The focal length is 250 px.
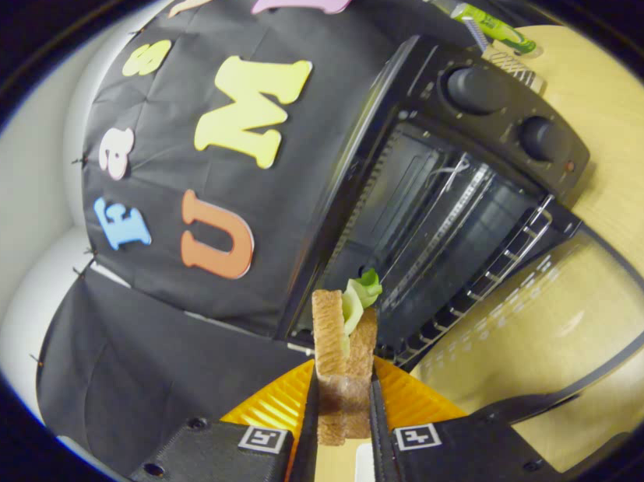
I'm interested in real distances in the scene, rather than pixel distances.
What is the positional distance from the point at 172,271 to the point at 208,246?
25.0 cm

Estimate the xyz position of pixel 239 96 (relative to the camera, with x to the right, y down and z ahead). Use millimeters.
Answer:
(-233, -453, 541)

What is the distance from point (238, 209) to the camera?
688 mm

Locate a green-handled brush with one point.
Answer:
(493, 25)

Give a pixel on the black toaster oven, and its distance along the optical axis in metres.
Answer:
(501,124), 0.110 metres

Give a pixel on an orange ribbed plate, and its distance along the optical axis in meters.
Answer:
[411, 396], 0.080 meters

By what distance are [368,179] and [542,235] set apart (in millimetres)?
165

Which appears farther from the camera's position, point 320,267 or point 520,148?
point 320,267

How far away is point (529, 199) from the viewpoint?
0.494 feet

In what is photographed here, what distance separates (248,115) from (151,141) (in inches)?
15.13

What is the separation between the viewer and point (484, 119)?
111 mm

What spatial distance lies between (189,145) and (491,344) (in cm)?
84.9

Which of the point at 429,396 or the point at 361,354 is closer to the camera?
the point at 429,396

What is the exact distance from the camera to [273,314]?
2.766 ft

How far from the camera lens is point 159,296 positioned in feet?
2.997

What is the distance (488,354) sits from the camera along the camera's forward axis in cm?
18.0

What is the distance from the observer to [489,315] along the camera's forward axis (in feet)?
0.674

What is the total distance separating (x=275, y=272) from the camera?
29.93 inches

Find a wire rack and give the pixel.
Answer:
(485, 264)

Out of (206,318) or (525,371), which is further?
(206,318)

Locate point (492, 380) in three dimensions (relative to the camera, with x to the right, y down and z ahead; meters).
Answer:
(0.157, 0.147, 0.156)
